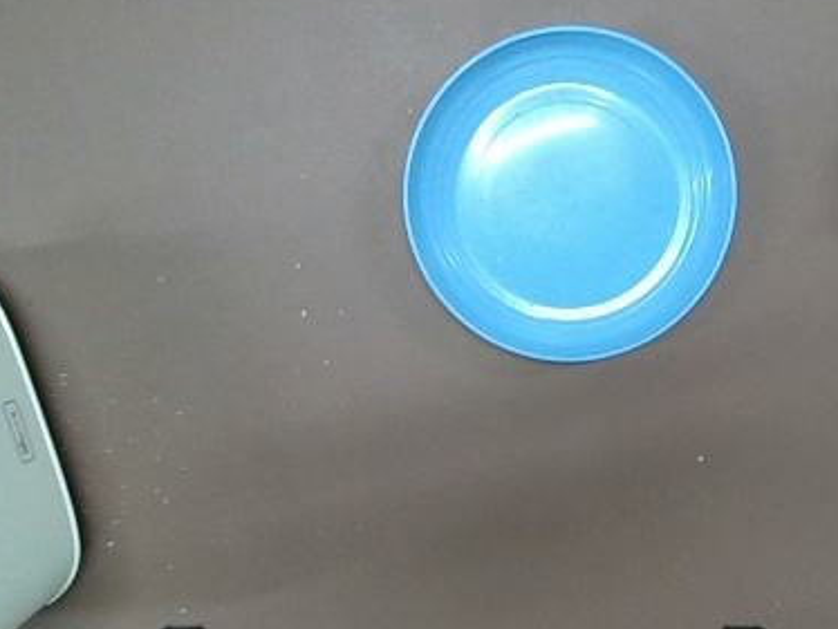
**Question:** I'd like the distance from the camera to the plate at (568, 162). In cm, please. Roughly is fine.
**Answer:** 53

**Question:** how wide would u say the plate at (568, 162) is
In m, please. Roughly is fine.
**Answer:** 0.20

